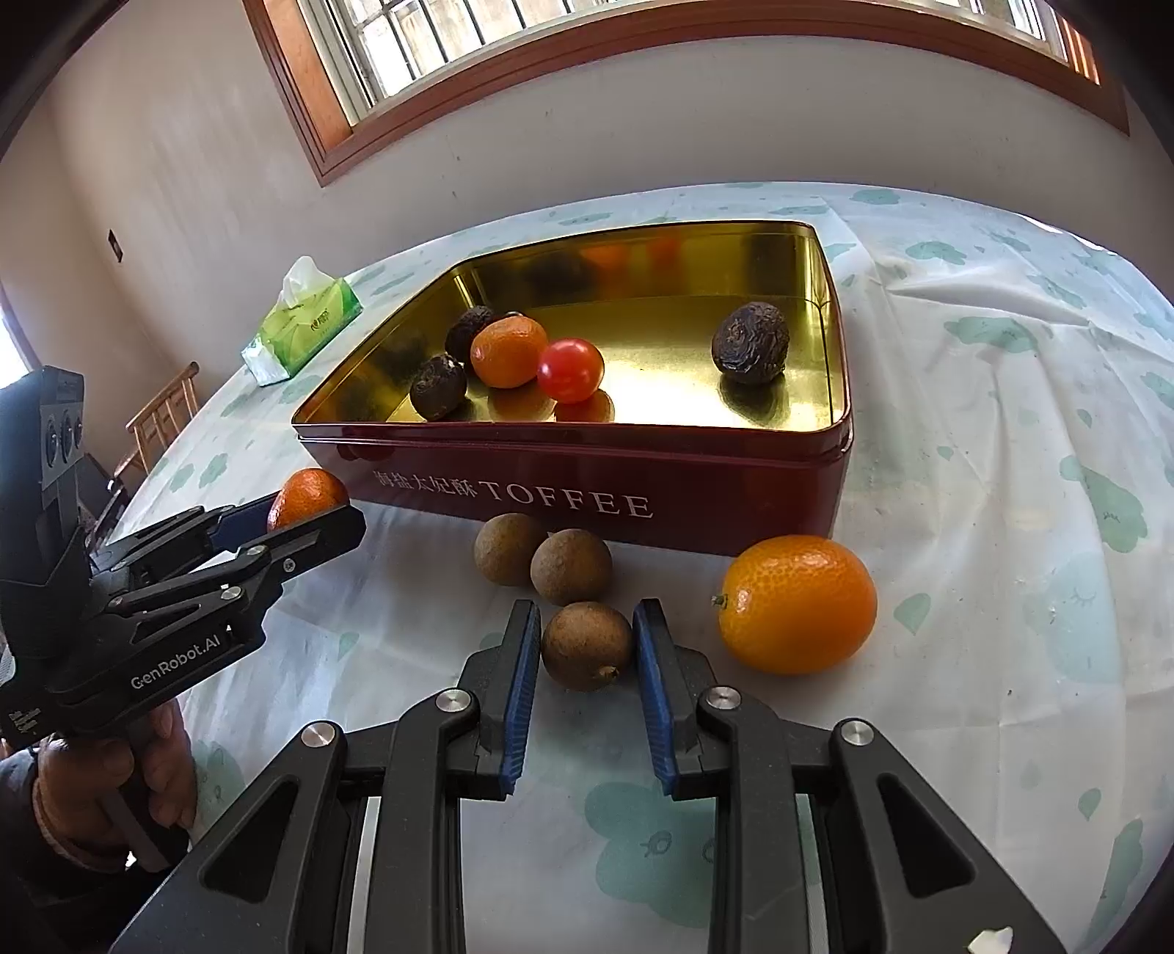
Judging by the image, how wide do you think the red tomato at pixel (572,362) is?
~29 millimetres.
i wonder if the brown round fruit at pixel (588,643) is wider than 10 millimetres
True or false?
True.
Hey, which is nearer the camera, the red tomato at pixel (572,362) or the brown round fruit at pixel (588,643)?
The brown round fruit.
